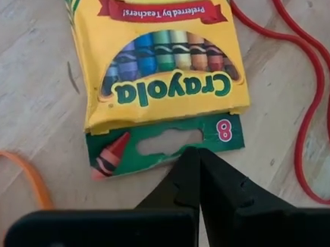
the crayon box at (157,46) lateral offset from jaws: left by 1.7 centimetres
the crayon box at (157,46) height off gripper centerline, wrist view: up by 4.7 centimetres
